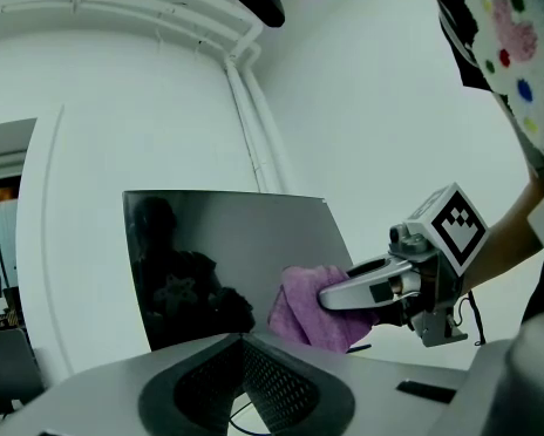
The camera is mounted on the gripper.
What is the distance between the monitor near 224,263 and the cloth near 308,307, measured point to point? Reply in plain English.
The straight-line distance between the monitor near 224,263 and the cloth near 308,307 is 6.4 inches.
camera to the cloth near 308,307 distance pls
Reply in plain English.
The camera sees the cloth near 308,307 at a depth of 7.7 inches.
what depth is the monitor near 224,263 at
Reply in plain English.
The distance between the camera and the monitor near 224,263 comes out to 11.4 inches.
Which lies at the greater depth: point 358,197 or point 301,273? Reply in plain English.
Comparing how far point 358,197 and point 301,273 are from the camera, the farther is point 358,197.
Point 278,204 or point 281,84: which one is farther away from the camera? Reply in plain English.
Seen from the camera, of point 278,204 and point 281,84 the further one is point 281,84.
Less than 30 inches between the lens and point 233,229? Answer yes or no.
Yes
